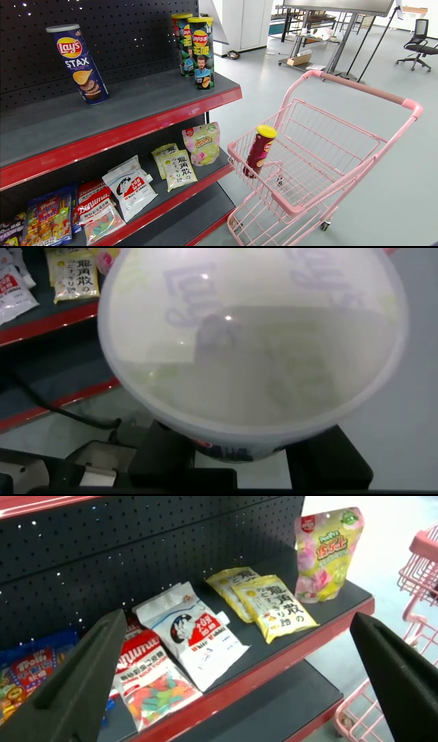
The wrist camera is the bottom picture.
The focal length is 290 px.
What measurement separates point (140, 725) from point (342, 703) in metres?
0.705

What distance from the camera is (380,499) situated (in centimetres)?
261.3

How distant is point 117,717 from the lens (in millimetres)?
485

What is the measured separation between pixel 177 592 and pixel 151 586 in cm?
8.1

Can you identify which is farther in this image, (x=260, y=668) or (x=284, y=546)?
(x=284, y=546)

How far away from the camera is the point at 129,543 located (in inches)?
23.59

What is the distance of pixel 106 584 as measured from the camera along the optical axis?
61.7cm

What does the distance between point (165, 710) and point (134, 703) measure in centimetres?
5.4

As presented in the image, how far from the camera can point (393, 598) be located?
1.570 metres

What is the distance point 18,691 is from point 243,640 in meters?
0.424

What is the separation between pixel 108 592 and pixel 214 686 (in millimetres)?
308

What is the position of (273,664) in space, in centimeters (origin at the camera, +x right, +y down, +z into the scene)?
(11.3, 9.5, 59.5)

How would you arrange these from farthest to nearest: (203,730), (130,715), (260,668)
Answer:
(203,730)
(260,668)
(130,715)

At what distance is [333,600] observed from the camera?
0.713 metres

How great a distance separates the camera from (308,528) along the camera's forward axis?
0.625 m

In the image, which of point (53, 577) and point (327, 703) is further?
point (327, 703)

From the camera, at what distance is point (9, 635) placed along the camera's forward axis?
55.3 cm

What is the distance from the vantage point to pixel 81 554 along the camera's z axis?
554mm

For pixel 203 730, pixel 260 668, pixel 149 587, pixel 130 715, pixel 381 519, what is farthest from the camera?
pixel 381 519

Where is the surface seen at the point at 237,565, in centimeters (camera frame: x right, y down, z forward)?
(5.0, -14.8, 80.9)

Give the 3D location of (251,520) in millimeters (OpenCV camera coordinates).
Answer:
(83, -250, 752)

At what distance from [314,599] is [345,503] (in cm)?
222.2

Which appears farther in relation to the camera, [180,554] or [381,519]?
[381,519]
